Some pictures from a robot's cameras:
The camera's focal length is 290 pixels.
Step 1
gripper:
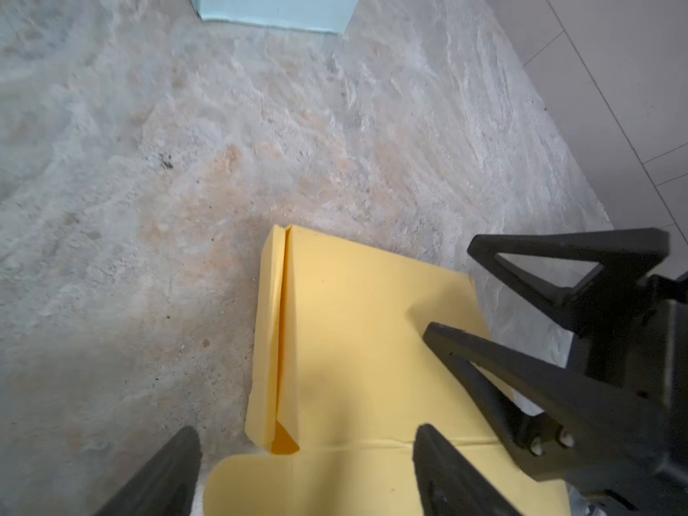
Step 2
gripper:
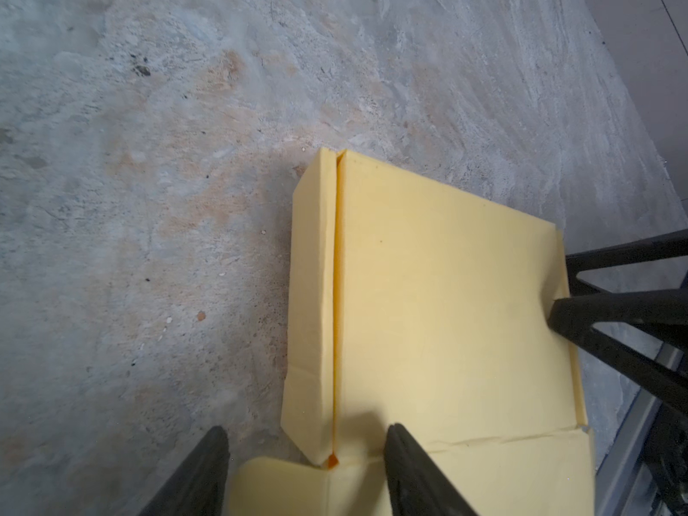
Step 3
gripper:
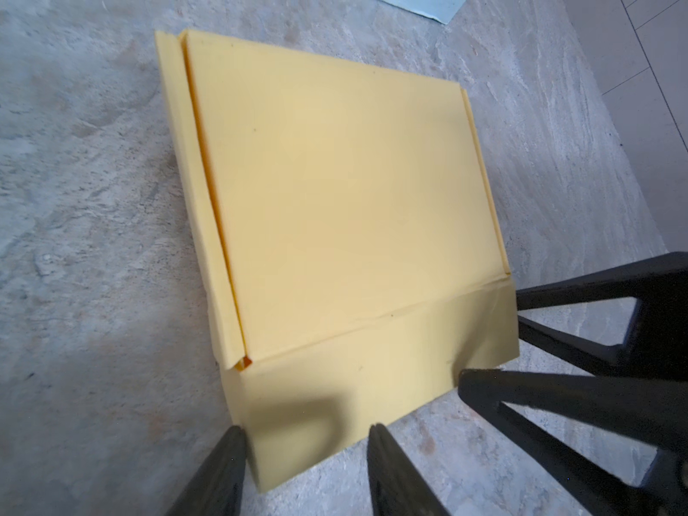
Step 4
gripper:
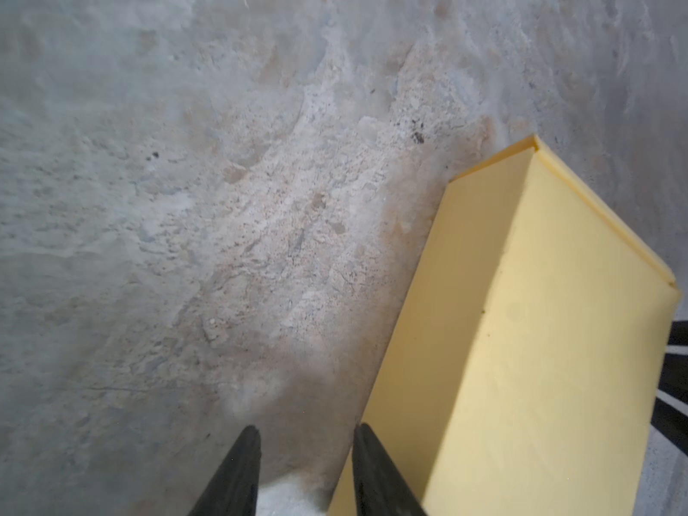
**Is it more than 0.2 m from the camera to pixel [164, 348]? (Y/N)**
N.

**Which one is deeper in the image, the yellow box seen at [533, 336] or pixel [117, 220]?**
The yellow box seen at [533, 336].

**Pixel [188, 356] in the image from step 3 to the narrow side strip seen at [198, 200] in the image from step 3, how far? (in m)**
0.062 m.

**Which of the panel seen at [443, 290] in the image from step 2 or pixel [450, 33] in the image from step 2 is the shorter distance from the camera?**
The panel seen at [443, 290] in the image from step 2.

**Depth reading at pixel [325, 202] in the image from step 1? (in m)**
0.234 m.

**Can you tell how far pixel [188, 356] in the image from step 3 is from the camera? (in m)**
0.109 m.

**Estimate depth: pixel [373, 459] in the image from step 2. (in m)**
0.091 m.

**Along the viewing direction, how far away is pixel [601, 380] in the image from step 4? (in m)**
0.127 m.

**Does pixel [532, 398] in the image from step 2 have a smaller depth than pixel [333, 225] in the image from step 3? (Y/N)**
N.

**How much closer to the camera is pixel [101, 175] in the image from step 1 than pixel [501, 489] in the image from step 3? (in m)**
0.034 m.

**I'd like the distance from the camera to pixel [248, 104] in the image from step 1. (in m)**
0.224 m.

